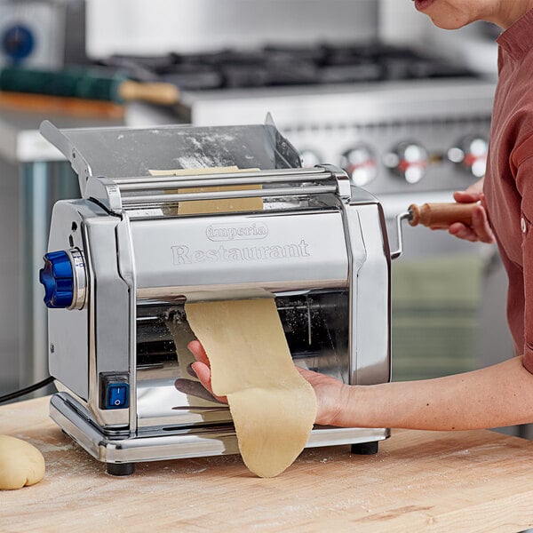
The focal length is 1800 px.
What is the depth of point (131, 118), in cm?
301.5
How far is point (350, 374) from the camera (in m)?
1.876
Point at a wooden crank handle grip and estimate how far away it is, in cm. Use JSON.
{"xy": [441, 214], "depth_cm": 207.5}
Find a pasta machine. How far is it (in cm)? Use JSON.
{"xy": [198, 262], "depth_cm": 179.5}
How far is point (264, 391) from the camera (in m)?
1.818
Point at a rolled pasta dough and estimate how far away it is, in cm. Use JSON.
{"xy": [251, 359], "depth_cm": 184.9}
